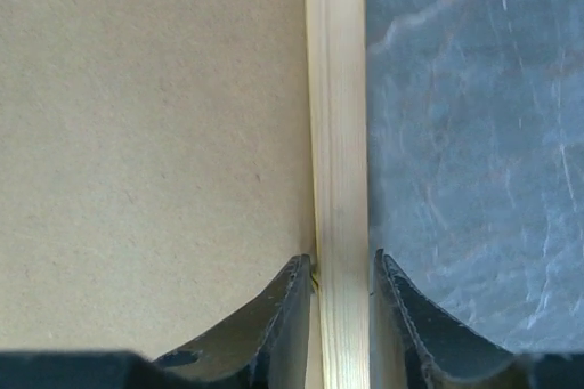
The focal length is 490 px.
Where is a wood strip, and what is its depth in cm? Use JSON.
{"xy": [340, 179], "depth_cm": 15.5}
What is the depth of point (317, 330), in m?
0.173
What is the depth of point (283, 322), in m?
0.103
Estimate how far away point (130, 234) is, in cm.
15.4
